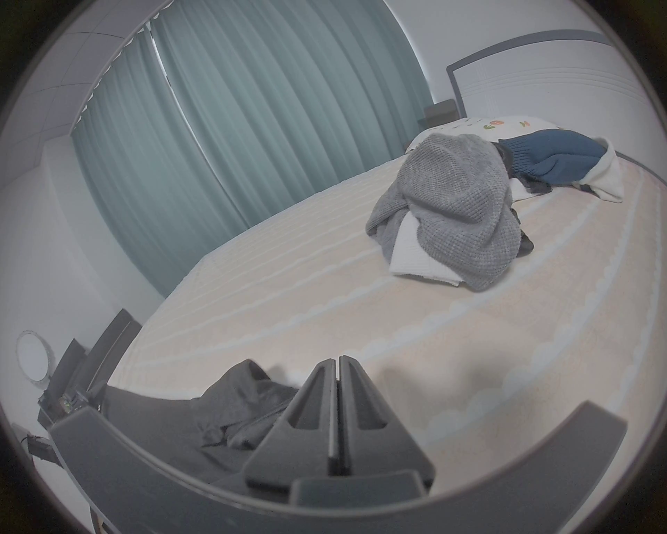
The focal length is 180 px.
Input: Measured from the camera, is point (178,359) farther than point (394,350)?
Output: Yep.
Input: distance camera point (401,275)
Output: 20.7 cm.
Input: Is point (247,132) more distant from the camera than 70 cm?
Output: Yep.
